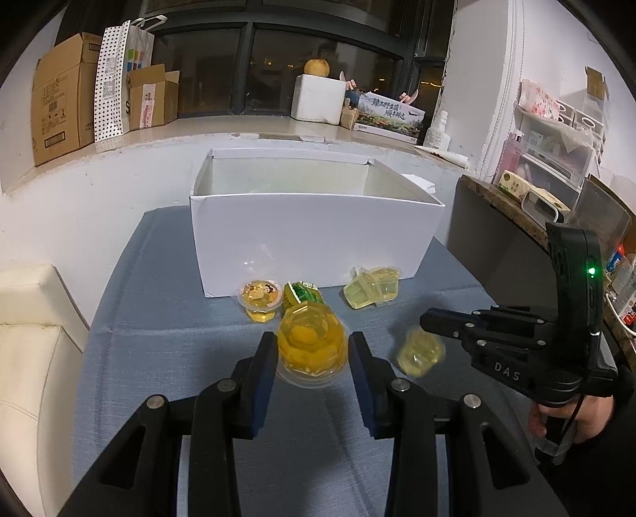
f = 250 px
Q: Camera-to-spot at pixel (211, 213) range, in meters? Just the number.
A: 0.193
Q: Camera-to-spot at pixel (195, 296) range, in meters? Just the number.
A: 0.253
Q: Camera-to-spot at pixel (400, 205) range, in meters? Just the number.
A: 0.243
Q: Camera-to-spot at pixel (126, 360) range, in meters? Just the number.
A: 0.174
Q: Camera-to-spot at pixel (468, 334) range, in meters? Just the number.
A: 0.150
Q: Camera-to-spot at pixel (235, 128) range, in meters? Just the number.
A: 0.454
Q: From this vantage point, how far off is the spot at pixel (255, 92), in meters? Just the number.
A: 0.767
